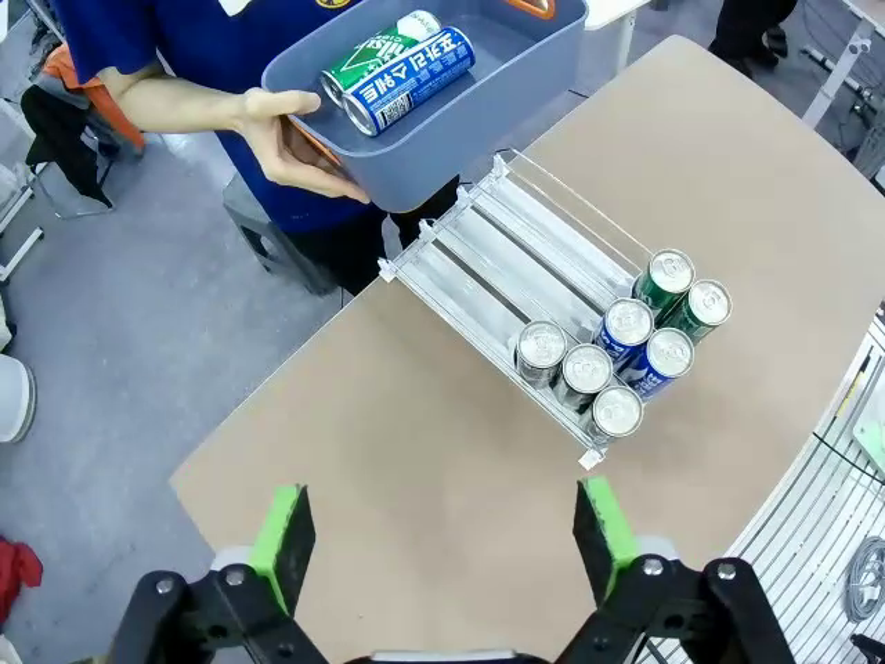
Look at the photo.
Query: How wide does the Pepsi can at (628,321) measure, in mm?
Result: 64
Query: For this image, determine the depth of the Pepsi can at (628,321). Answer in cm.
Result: 48.3
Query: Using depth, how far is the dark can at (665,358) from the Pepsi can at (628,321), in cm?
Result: 5.4
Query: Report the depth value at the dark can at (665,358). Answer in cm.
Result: 46.6
